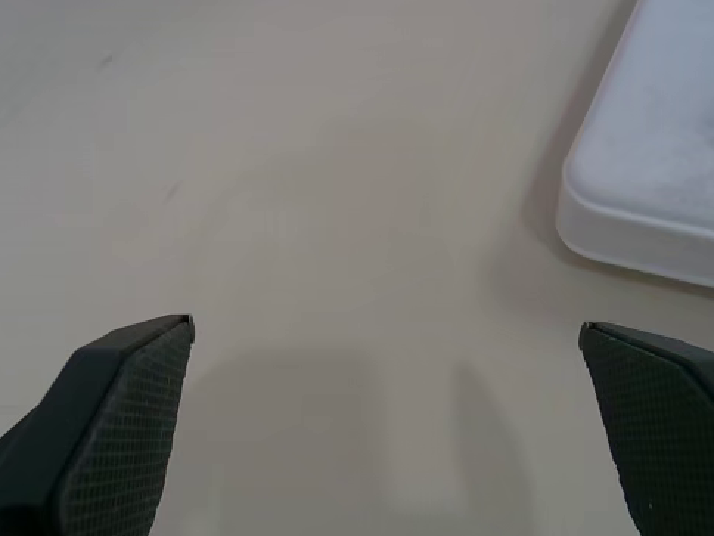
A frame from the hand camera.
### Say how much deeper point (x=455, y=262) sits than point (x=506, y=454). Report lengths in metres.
0.041

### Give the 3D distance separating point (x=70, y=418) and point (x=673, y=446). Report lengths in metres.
0.075

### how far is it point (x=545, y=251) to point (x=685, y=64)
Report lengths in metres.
0.070

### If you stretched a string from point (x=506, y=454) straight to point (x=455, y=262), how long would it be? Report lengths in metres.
0.065

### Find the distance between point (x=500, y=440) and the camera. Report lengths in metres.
0.153

